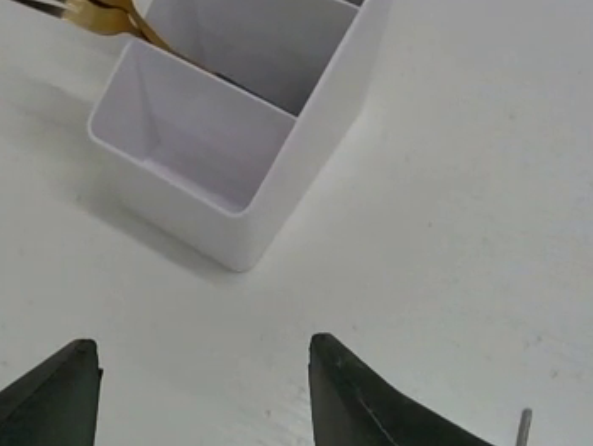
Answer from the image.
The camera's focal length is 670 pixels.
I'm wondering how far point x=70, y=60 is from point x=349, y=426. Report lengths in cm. 38.8 cm
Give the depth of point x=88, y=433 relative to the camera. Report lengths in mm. 127 mm
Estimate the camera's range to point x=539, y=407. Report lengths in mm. 341 mm
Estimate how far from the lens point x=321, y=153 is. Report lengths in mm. 369 mm
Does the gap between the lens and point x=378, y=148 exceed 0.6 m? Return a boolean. False
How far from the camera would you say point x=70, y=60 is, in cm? 42.6 cm
